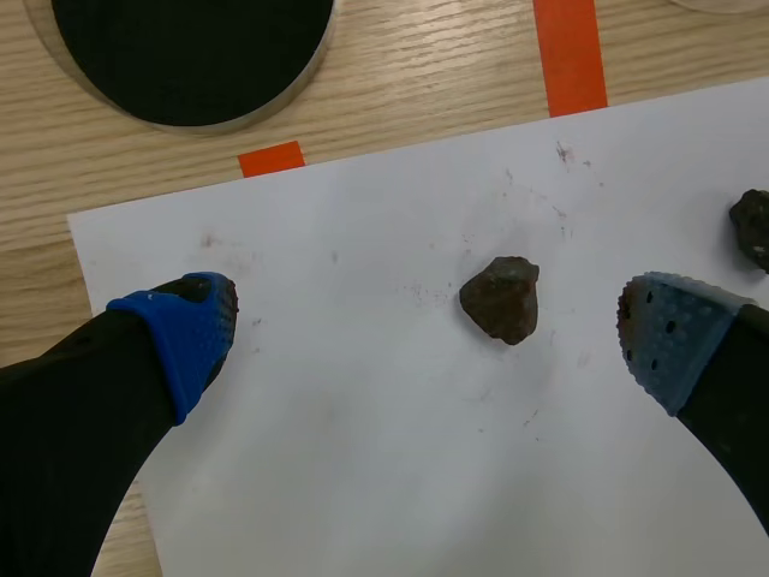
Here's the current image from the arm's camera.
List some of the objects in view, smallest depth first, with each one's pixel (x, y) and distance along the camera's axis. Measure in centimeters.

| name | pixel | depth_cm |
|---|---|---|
| brown rock | [501, 299] | 14.4 |
| black round disc | [173, 63] | 14.5 |
| orange tape strip | [287, 155] | 15.3 |
| orange tape strip | [567, 30] | 15.3 |
| white paper sheet | [356, 423] | 16.3 |

